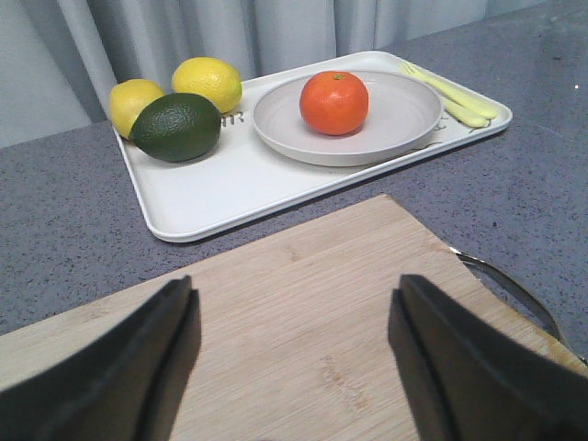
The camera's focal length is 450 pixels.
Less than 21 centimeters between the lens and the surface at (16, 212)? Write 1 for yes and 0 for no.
0
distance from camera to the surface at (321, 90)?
I'd say 44.4 centimeters.
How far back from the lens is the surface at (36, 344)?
I'd say 27.3 centimeters.
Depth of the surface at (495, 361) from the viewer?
Looks like 7.5 centimeters.
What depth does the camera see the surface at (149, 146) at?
Looks like 42.7 centimeters.
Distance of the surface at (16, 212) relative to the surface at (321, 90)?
They're about 30.8 centimeters apart.
